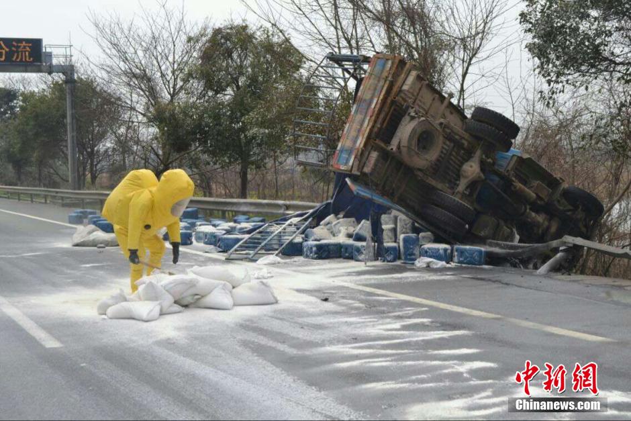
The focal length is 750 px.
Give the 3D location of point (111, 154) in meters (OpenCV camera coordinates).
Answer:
(-10.41, -2.87, 38.19)

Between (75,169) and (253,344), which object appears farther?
(75,169)

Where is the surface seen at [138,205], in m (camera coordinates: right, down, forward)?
(-1.92, -0.06, 8.12)

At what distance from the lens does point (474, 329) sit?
6805mm

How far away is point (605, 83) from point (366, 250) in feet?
17.7

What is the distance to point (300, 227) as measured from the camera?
13.4m

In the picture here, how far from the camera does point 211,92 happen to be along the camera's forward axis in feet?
82.3

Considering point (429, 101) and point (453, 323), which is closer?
point (453, 323)

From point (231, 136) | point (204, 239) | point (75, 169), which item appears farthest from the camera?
point (75, 169)

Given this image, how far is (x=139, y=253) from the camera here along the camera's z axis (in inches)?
332

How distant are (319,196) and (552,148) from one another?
13.5 meters

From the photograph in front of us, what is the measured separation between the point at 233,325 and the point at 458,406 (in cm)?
288

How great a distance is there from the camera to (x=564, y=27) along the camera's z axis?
12.3 m

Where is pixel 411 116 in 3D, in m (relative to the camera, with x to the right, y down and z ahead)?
(1.38, -1.36, 10.84)

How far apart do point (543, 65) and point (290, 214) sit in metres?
5.54

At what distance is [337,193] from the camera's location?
13.4m

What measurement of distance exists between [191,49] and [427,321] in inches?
907

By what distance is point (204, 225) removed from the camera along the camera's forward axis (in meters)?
15.3

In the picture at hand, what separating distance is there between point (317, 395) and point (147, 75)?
84.7 ft

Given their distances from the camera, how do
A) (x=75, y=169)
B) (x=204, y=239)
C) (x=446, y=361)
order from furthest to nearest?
(x=75, y=169) → (x=204, y=239) → (x=446, y=361)

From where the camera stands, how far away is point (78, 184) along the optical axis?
3878 centimetres

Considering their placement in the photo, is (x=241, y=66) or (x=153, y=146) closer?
(x=241, y=66)

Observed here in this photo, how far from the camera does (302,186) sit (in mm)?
30109
